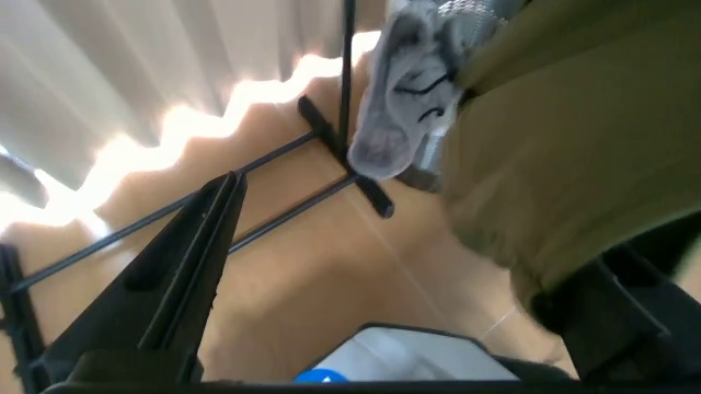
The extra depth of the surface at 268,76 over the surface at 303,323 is 14.7 cm.
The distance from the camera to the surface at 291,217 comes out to 83.5 cm.
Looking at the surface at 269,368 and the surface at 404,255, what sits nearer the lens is the surface at 269,368.
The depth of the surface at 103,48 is 61.2 cm.
